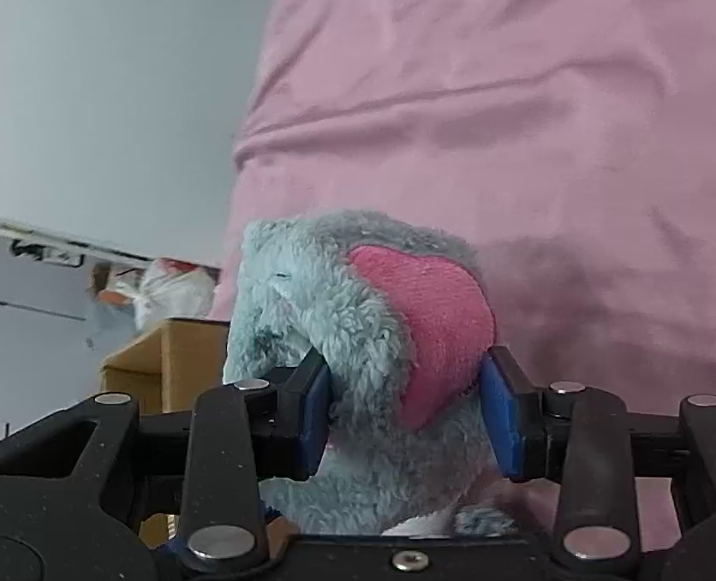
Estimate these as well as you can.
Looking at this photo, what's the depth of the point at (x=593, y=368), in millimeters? Approximately 204 millimeters.
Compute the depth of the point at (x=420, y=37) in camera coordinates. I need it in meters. Approximately 0.319 meters.
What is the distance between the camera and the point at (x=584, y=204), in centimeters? Approximately 21.5 centimeters.
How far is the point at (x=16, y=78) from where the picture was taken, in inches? Approximately 46.2 inches.
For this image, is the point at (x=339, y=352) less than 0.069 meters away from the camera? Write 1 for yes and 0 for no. 0
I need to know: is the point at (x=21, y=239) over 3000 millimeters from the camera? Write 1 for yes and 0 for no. 0
